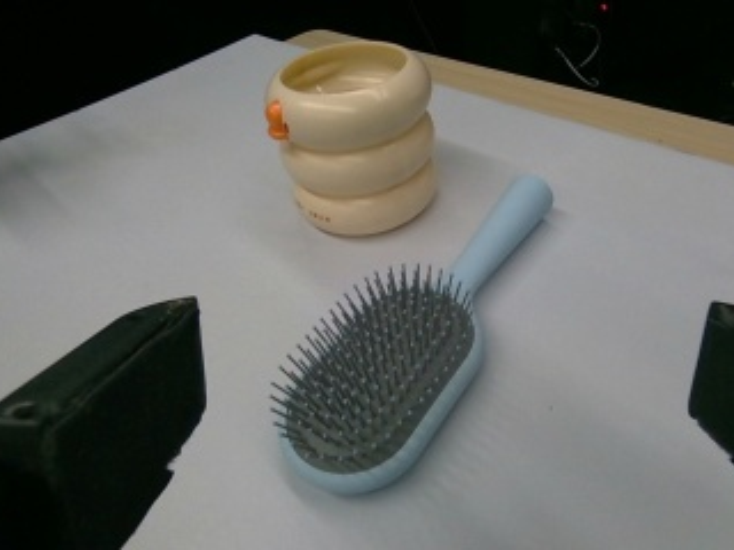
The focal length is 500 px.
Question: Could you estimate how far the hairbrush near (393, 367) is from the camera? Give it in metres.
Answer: 0.232 metres.

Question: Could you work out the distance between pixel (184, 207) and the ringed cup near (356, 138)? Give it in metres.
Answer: 0.182 metres.

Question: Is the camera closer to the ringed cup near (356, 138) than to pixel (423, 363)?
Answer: No.

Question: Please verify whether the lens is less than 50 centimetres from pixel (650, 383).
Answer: Yes.

